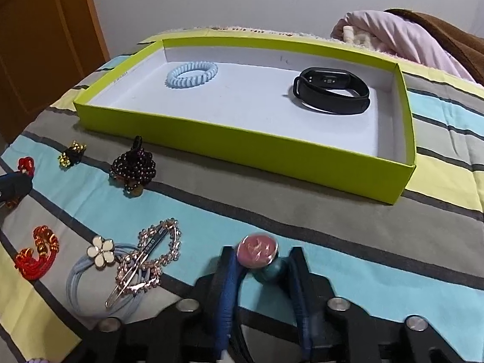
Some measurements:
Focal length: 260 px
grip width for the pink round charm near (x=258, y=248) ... 1.9 cm
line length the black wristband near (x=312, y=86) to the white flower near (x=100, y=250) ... 18.9 cm
